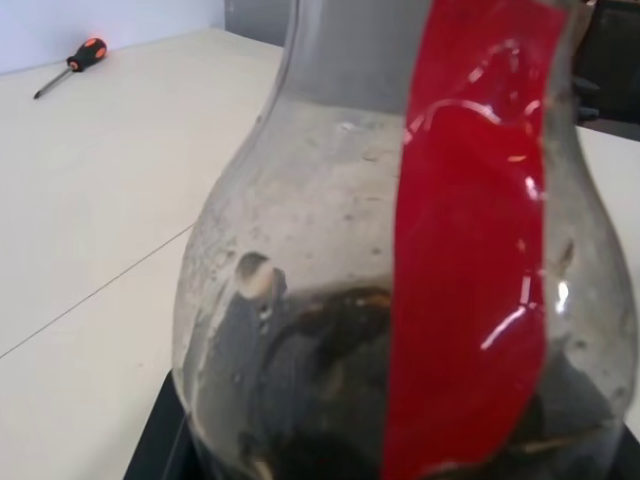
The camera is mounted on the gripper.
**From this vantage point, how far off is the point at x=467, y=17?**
10.1 centimeters from the camera.

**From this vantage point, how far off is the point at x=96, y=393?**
21.6 centimeters from the camera.

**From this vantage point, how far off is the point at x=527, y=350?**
7.1 centimeters from the camera.

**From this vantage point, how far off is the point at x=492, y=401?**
6.5 centimeters from the camera.

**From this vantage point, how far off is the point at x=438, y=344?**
7.1 centimeters from the camera.

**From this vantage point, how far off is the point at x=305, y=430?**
6.7 centimeters from the camera.

